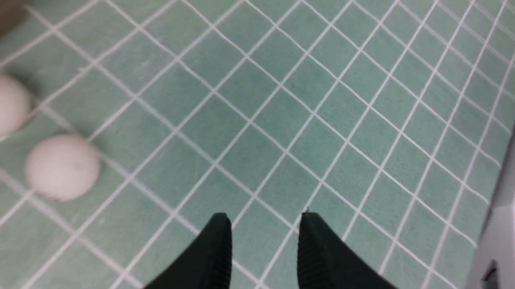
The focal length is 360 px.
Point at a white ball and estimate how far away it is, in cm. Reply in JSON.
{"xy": [63, 161], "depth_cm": 21.0}
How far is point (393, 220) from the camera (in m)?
0.314
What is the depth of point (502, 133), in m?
0.401
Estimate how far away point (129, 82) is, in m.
0.279
